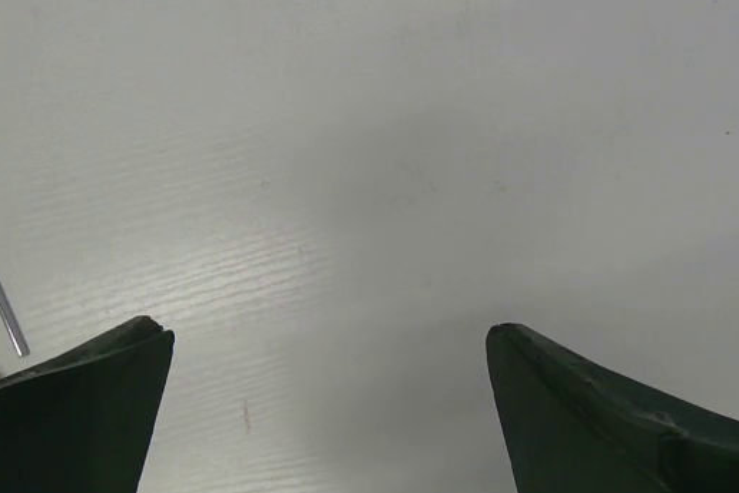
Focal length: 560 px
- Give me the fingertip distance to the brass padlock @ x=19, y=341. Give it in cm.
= 20.2
